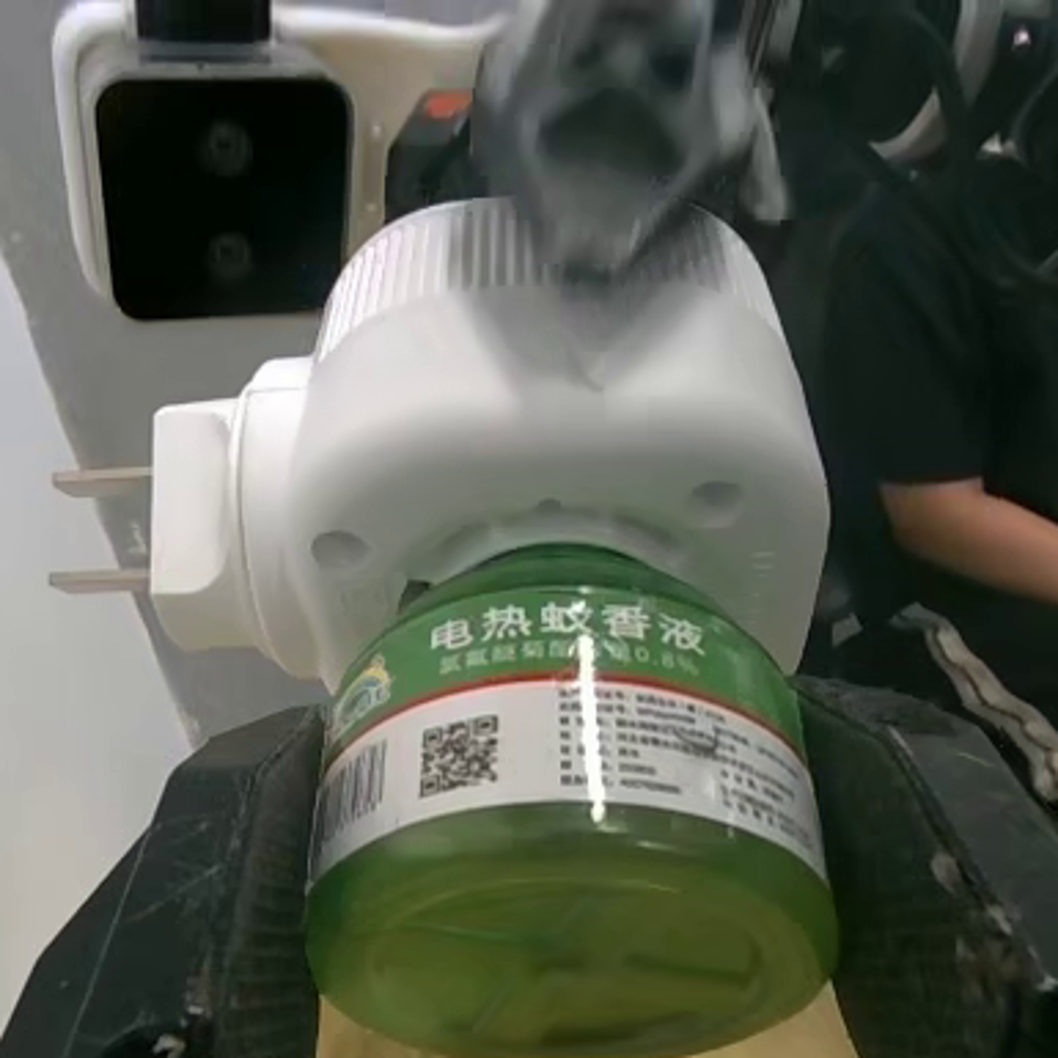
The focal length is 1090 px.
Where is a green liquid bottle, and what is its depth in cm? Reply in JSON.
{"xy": [567, 878], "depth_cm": 7.3}
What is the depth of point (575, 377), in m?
0.092
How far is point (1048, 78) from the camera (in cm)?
25.3
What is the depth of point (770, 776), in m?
0.080
